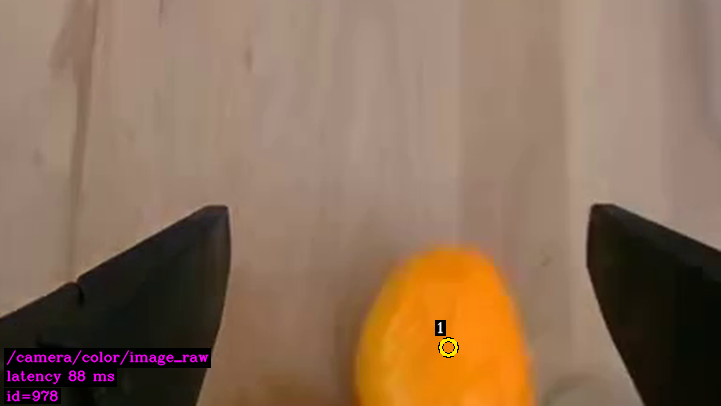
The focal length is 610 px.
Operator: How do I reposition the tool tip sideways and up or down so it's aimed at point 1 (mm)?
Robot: 19 right; 69 down
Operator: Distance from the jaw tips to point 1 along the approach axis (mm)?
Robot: 50
